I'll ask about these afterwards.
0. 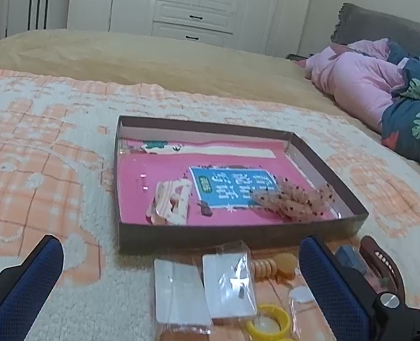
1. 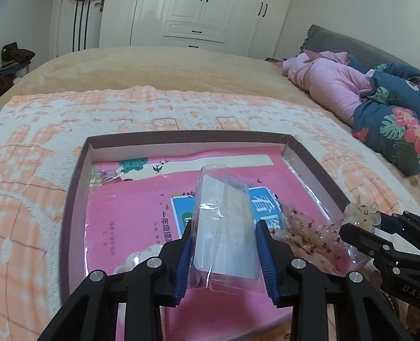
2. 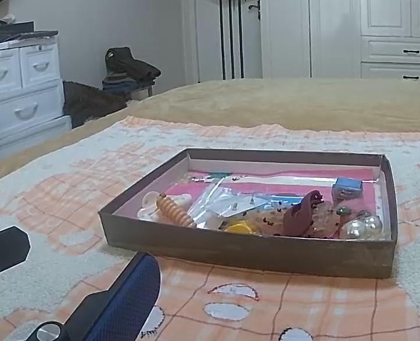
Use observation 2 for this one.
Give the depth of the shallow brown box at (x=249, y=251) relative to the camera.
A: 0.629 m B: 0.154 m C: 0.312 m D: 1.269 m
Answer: C
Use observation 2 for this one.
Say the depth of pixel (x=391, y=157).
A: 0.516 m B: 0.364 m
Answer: A
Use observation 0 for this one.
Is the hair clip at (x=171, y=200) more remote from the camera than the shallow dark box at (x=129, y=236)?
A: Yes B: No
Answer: A
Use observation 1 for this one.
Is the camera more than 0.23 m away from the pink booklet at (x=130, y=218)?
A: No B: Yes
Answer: A
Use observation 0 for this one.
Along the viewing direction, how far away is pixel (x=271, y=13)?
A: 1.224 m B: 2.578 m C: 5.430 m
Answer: B
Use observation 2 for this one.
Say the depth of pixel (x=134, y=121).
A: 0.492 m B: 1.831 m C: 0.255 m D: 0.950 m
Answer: D
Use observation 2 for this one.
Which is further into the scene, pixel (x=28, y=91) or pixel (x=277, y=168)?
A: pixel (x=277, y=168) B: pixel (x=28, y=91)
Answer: B
